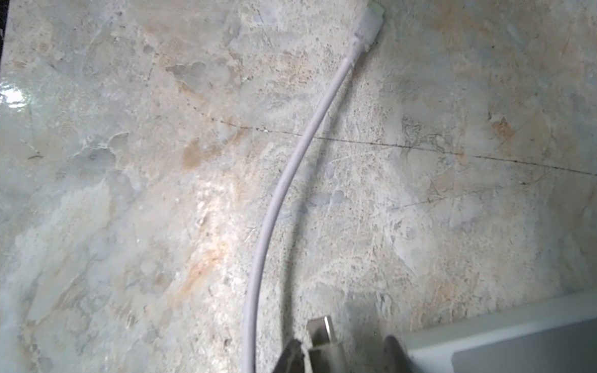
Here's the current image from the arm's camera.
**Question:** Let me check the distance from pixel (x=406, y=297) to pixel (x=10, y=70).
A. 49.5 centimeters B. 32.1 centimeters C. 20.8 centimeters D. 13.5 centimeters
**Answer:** C

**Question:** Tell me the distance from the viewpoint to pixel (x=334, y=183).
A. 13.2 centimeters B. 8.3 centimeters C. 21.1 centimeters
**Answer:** A

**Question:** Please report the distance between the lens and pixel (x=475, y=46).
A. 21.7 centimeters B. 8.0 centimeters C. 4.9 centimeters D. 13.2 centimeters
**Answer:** D

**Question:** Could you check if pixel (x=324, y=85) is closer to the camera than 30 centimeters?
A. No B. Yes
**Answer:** B

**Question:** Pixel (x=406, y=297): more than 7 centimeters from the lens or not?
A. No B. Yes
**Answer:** B

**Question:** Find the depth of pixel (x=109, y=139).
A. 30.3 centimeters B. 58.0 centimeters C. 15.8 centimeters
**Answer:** C

